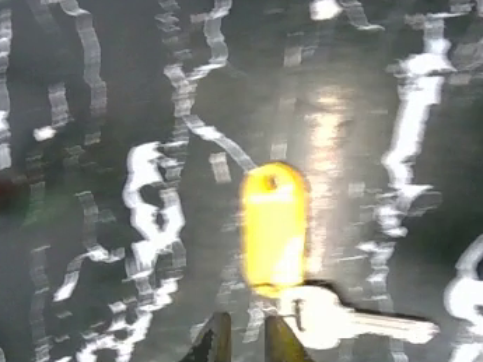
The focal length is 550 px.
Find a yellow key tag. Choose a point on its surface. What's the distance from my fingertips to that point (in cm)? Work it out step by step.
Where the fingertips would meet: at (246, 326), depth ≈ 14.9 cm
Yellow key tag: at (273, 189), depth ≈ 19.2 cm
Ahead = object depth - fingertip depth = 19.2 - 14.9 = 4.3 cm
Right of the fingertips ≈ 0.9 cm
Down from the fingertips ≈ -4.2 cm
Total distance = √(ahead² + right² + down²) = √(4.3² + 0.9² + (-4.2)²) = 6.1 cm
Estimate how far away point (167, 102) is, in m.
0.206
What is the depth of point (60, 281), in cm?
26.2
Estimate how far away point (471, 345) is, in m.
0.175
